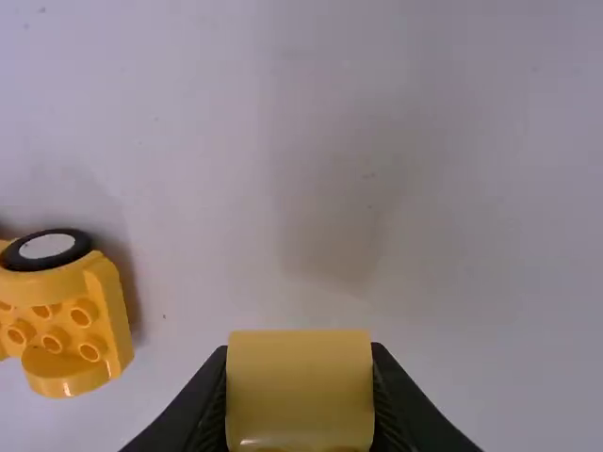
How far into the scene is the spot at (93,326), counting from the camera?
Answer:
approximately 132 mm
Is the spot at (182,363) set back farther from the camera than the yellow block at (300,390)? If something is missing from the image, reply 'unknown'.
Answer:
yes
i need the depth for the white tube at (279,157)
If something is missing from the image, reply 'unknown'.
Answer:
unknown
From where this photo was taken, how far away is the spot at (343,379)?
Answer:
approximately 77 mm
